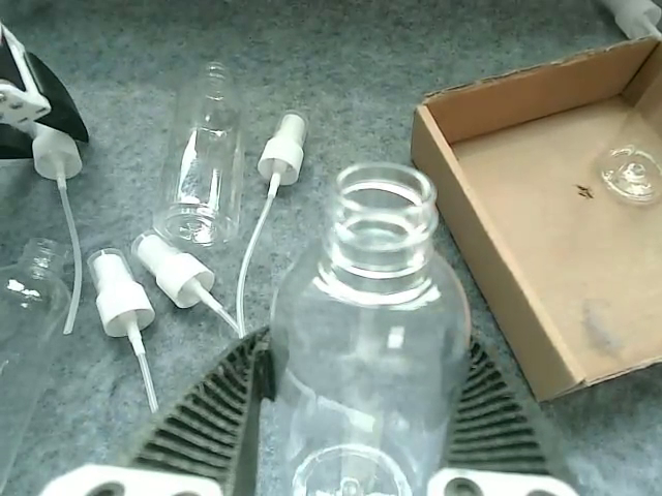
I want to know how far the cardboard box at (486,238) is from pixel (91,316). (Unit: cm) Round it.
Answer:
20 centimeters
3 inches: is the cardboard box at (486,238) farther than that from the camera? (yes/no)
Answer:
yes
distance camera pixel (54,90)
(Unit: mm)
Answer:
234 millimeters
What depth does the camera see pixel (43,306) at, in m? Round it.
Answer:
0.24 meters
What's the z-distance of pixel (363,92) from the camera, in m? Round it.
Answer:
0.30 meters
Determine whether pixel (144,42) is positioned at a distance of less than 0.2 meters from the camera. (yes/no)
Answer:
no
